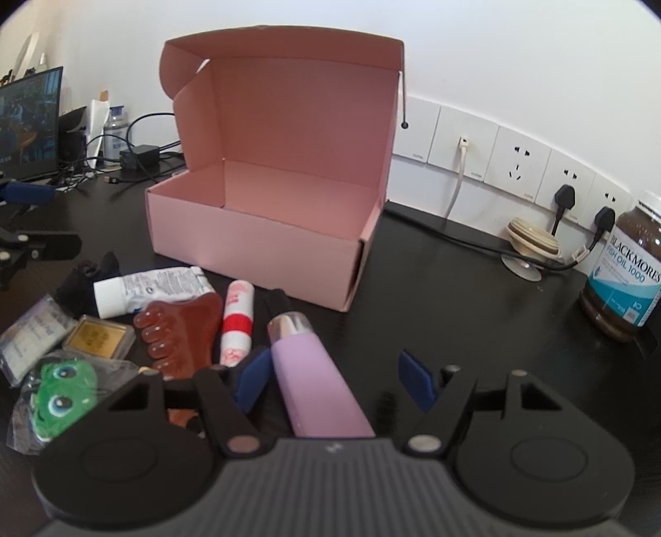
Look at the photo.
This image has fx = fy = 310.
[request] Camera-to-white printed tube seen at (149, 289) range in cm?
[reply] 17.3
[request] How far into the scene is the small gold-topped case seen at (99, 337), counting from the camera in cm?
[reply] 14.4
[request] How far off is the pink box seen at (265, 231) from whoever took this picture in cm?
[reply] 18.8
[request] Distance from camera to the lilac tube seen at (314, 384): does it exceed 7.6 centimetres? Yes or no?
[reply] yes
